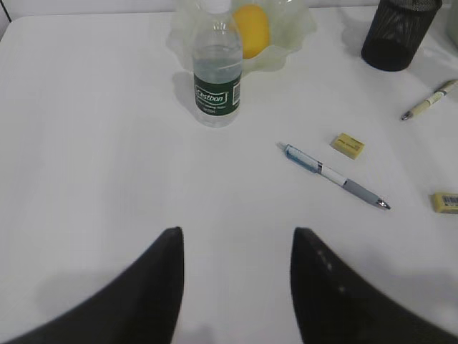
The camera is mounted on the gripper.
The distance between the lens and the bottle @ [217, 49] is 38.5 centimeters.
The yellow eraser @ [348, 146] and the smooth yellow-orange mango @ [250, 17] sit about 24.7 centimeters from each other.
A straight line from the bottle @ [217, 49] to the grey pen @ [293, 153] would be 15.7 centimeters long.
The camera depth at the smooth yellow-orange mango is 53.3 centimeters.
Measured across, the yellow eraser @ [348, 146] comes to 3.3 centimeters.
